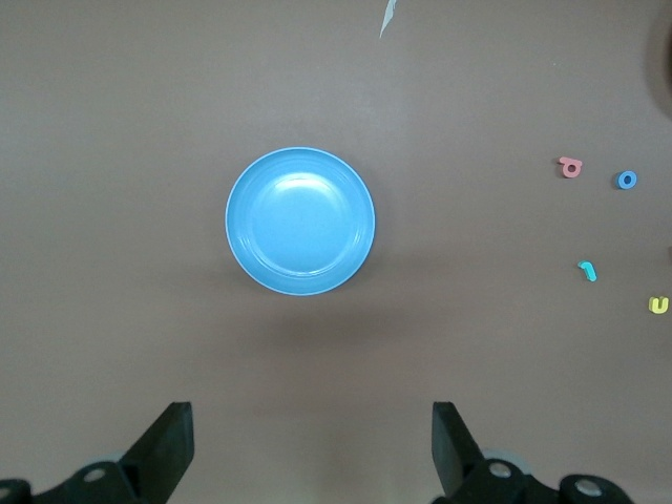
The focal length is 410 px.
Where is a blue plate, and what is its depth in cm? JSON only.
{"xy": [299, 219], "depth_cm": 55.7}
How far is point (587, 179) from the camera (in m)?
0.56
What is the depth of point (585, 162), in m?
0.56
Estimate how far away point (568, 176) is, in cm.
55.8
